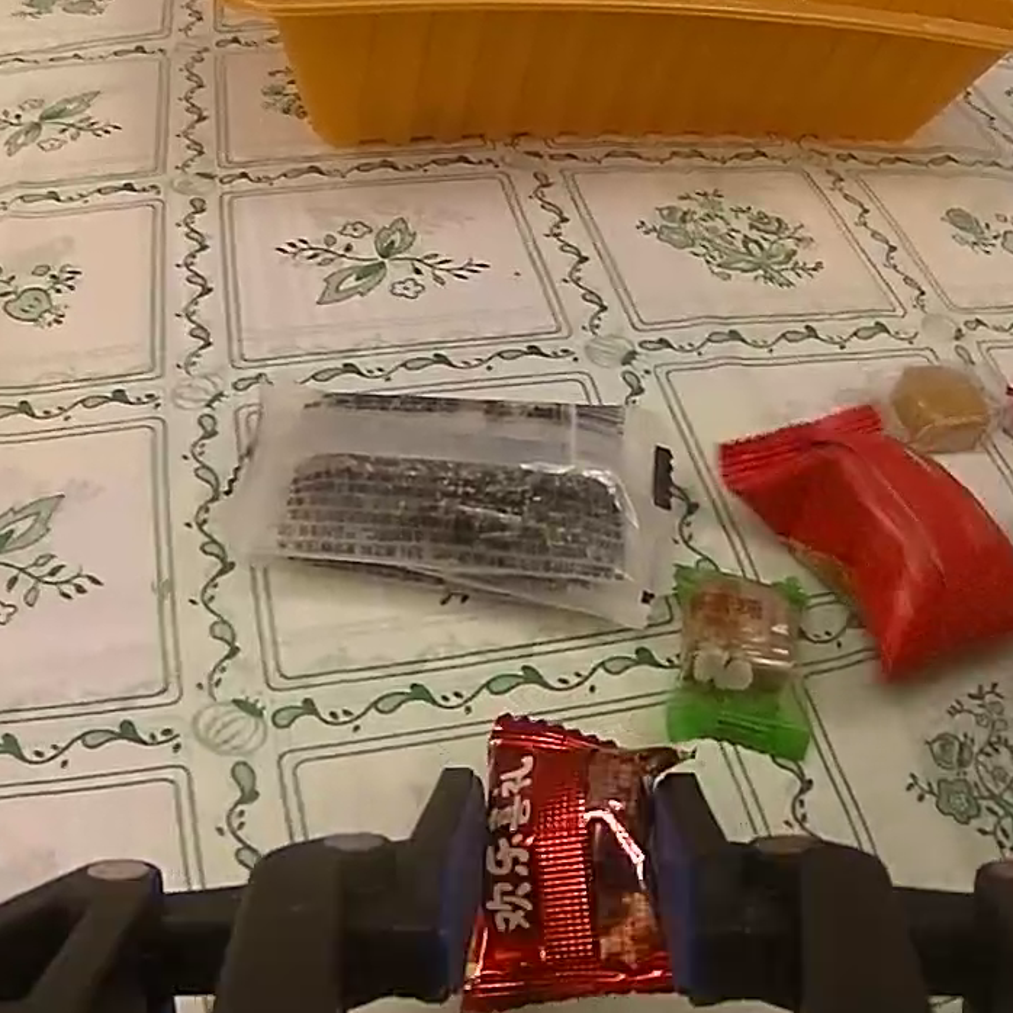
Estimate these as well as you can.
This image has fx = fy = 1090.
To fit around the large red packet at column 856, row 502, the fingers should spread 3.4 cm.
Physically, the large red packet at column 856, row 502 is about 6.0 cm in length.
